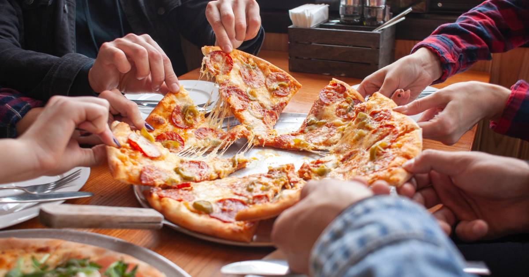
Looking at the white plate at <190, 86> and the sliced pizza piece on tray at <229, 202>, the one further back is the white plate.
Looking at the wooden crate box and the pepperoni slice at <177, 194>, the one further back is the wooden crate box.
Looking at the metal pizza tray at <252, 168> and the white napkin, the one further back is the white napkin.
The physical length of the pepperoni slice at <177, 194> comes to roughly 2 inches.
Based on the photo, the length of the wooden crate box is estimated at 9 inches.
